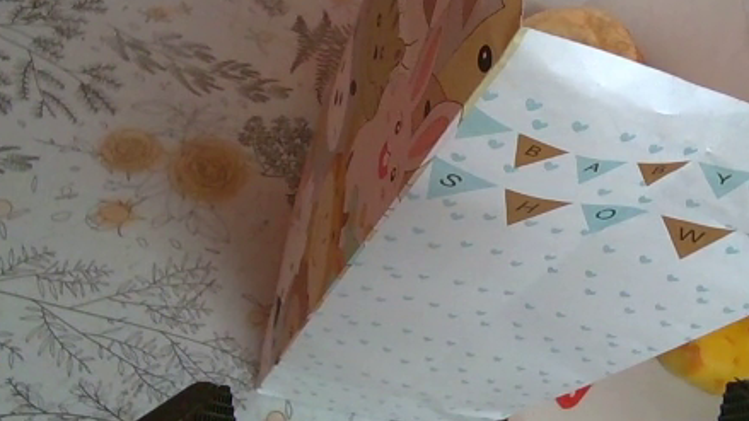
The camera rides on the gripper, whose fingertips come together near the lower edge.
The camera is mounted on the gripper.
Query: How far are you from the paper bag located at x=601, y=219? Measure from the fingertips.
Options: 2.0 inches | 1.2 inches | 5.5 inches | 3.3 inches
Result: 3.3 inches
